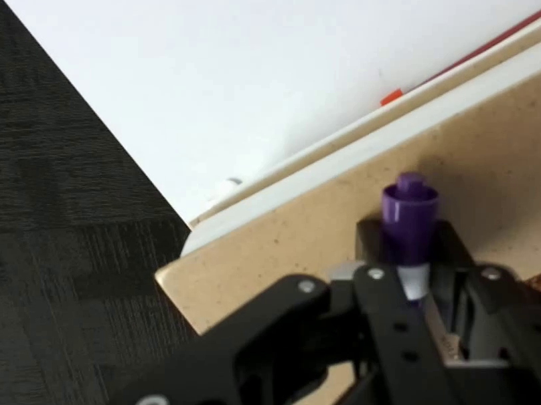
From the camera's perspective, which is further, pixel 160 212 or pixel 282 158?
pixel 160 212

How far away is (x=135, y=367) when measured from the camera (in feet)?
3.67

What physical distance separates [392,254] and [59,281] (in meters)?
1.02

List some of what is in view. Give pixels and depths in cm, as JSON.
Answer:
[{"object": "marker", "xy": [410, 220], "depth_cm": 14.9}]

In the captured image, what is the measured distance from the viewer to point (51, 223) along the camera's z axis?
1.00 meters

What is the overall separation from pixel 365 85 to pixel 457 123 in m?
0.10

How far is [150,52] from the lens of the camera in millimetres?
249

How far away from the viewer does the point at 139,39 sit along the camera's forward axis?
0.25 m

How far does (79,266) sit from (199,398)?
102.0 cm

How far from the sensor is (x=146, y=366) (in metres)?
1.11

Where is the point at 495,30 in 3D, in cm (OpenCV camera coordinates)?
(10.9, -8.4, 22.9)

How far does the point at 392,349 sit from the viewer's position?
0.291ft

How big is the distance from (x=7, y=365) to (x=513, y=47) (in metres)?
1.24

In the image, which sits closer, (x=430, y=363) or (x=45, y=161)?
(x=430, y=363)

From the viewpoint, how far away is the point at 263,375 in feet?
0.33

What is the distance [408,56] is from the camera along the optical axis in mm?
237

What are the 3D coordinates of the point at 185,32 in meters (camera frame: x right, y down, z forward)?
(-0.040, -0.083, 0.244)
